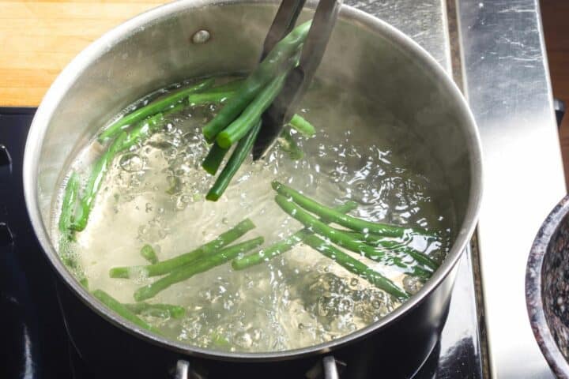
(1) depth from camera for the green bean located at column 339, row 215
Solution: 22.4 inches
